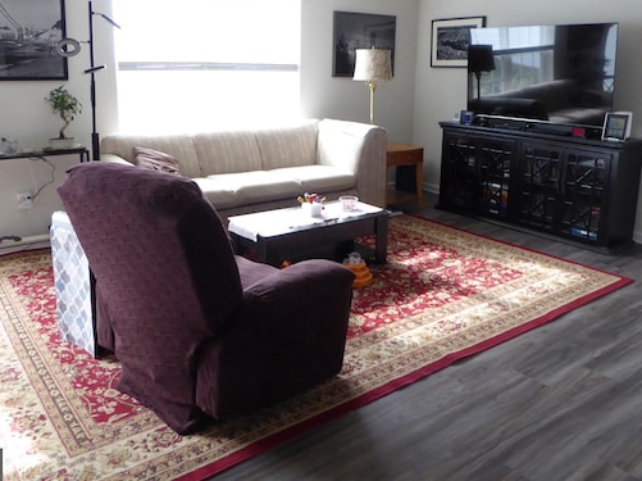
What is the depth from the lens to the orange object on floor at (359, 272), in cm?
357.0
